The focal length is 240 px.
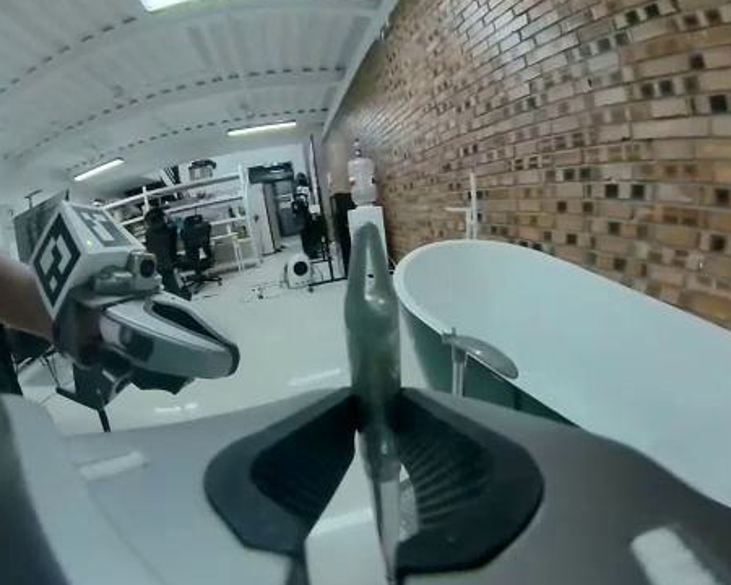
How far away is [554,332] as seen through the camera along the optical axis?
2.490 ft

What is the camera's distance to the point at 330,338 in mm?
1717

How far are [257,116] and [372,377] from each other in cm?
528.5

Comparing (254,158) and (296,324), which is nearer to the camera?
(296,324)

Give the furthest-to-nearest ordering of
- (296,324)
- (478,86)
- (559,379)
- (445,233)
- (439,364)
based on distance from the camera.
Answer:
(296,324) > (445,233) > (478,86) > (559,379) > (439,364)

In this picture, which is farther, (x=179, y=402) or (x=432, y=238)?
(x=432, y=238)

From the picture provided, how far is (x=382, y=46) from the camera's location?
149.8 centimetres

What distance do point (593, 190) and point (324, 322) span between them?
1.871 metres

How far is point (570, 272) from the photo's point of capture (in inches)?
28.59

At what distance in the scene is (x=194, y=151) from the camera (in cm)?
376.9

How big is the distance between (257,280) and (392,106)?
2996 mm

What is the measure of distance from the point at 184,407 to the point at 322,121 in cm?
495.1

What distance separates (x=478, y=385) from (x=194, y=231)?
412.0 cm

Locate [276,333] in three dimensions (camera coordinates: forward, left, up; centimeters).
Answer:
(188.6, 69.8, -33.1)

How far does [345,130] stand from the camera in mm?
3040

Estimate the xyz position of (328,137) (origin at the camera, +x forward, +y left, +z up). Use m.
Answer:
(4.087, 0.718, 2.904)

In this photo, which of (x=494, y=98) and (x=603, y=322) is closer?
(x=603, y=322)

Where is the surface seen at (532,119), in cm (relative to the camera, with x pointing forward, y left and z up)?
(70.4, -64.8, 67.0)

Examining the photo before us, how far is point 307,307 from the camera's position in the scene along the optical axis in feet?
7.647

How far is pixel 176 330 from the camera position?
0.502 ft

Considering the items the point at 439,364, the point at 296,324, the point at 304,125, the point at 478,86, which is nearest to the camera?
the point at 439,364

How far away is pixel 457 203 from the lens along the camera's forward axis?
1.316m

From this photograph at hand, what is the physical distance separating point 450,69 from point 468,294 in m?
1.223
